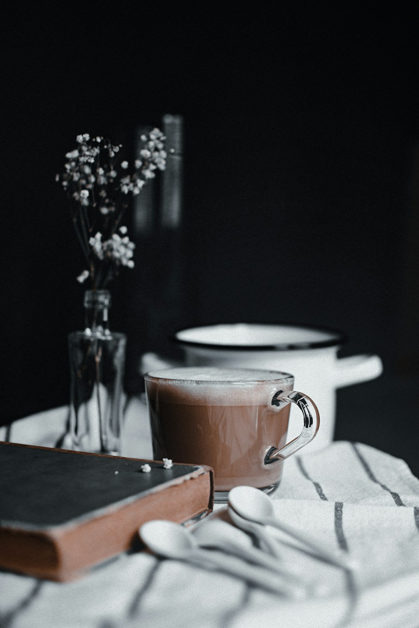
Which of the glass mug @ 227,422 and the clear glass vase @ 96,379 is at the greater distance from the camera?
The clear glass vase is the farther one.
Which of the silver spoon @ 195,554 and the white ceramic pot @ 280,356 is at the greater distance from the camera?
The white ceramic pot is the farther one.
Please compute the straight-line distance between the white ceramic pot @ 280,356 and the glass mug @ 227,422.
roughly 11 cm
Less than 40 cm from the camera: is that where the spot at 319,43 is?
no
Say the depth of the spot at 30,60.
Roughly 82 cm from the viewpoint.
